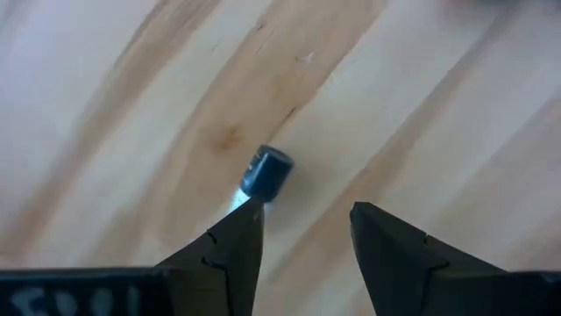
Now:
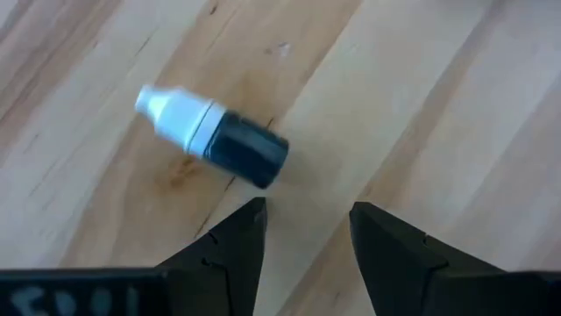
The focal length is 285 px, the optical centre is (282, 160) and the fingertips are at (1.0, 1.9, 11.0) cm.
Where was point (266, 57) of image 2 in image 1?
[294, 63]
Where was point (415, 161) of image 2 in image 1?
[408, 153]
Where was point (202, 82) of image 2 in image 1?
[247, 79]
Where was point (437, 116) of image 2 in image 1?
[431, 118]
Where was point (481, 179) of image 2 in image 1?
[468, 175]
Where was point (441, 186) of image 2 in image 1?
[430, 177]
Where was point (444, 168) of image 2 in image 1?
[434, 163]
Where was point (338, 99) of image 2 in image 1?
[347, 98]
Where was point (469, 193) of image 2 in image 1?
[457, 186]
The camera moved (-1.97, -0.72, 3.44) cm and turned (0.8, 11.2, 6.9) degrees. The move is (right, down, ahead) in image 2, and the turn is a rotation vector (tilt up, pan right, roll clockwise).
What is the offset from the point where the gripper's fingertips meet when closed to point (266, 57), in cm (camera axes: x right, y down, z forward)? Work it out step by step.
Same point in image 1: (294, 63)
Lens distortion: small
With the camera's turn undone = (294, 63) rotated by (-0.8, -11.2, -6.9) degrees = (226, 69)
Disparity in x = 226 − 266 = -40 px
Pixels from centre = 226 − 282 = -56 px
Depth = (focal length × move right − pixels from centre × move ahead) ÷ disparity = (285 × (-1.97) − (-56) × 3.44) ÷ (-40) = (-561.45 − (-192.64)) ÷ (-40) = -368.81 ÷ (-40) = 9.2 cm
Right of the camera = (x − centre x) × depth ÷ focal length = (266 − 282) × 9.2 ÷ 285 = -0.5 cm
Down from the camera = (y − centre y) × depth ÷ focal length = (57 − 160) × 9.2 ÷ 285 = -3.3 cm
From the fingertips = (right, down, depth) − fingertips = (-0.5, -3.3, 9.2) − (1.0, 1.9, 11.0) = (-1.5, -5.2, -1.8) cm
If I closed now, would that point be between the fingertips? no
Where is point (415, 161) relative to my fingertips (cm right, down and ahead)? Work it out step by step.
Same point in image 1: (408, 153)
Lens distortion: small
With the camera's turn undone = (408, 153) rotated by (-0.8, -11.2, -6.9) degrees = (345, 146)
Disparity in x = 345 − 415 = -70 px
Pixels from centre = 345 − 282 = 63 px
Depth = (focal length × move right − pixels from centre × move ahead) ÷ disparity = (285 × (-1.97) − 63 × 3.44) ÷ (-70) = (-561.45 − 216.72) ÷ (-70) = -778.17 ÷ (-70) = 11.1 cm
Right of the camera = (x − centre x) × depth ÷ focal length = (415 − 282) × 11.1 ÷ 285 = 5.2 cm
Down from the camera = (y − centre y) × depth ÷ focal length = (161 − 160) × 11.1 ÷ 285 = 0.0 cm
From the fingertips = (right, down, depth) − fingertips = (5.2, 0.0, 11.1) − (1.0, 1.9, 11.0) = (4.2, -1.9, 0.1) cm
If I closed now, would that point be between the fingertips? maybe
